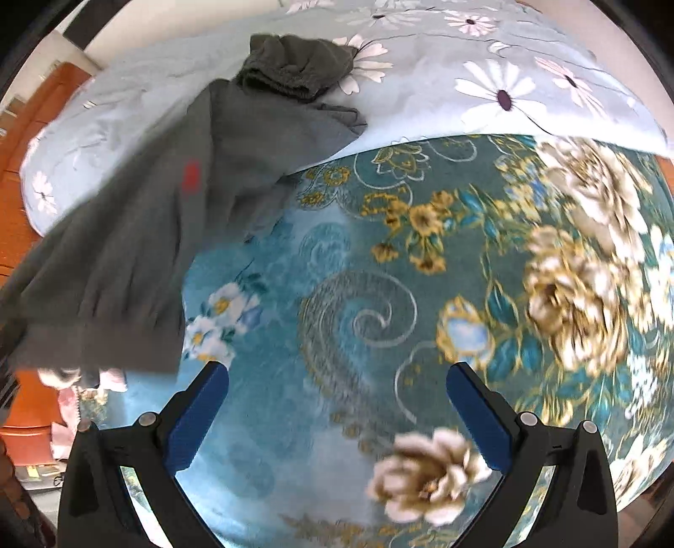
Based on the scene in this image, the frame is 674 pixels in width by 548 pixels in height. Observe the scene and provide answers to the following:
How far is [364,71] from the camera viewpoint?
0.283 meters

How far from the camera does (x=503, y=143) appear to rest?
10.78 inches

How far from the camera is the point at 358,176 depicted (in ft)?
1.066

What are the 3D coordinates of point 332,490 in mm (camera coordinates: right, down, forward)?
(-5, 264, 262)

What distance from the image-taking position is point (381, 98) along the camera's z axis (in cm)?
28.1

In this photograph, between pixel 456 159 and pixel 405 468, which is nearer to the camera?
pixel 405 468

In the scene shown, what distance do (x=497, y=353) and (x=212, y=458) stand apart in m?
0.434

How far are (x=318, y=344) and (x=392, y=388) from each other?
10.1 centimetres

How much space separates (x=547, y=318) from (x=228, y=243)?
0.444m

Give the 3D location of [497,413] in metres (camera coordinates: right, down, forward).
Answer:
(0.054, 0.042, 0.067)

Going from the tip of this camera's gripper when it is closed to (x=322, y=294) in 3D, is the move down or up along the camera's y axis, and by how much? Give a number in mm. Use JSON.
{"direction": "up", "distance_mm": 28}

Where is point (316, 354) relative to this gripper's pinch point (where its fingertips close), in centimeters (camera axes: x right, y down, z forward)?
(-2.5, 4.3, 17.1)

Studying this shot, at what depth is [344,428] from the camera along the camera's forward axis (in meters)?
0.276

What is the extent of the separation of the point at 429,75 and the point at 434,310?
0.332 meters

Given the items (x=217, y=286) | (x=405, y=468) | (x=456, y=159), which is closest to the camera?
(x=405, y=468)

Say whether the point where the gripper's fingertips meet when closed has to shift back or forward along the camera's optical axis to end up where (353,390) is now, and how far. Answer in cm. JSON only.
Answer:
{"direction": "forward", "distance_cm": 15.2}

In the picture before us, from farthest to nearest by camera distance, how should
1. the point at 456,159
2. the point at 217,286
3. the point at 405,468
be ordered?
1. the point at 217,286
2. the point at 456,159
3. the point at 405,468

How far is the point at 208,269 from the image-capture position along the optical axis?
365 mm

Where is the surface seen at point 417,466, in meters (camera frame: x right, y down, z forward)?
(0.096, 0.212, 0.244)

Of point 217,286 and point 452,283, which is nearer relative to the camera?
point 452,283

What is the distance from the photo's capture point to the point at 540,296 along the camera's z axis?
0.776 feet

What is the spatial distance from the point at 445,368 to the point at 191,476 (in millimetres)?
458

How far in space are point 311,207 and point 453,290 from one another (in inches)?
8.24

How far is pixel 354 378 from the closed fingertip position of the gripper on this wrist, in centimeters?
16.9

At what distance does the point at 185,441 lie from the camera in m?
0.063

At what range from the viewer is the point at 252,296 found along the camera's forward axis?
33.6cm
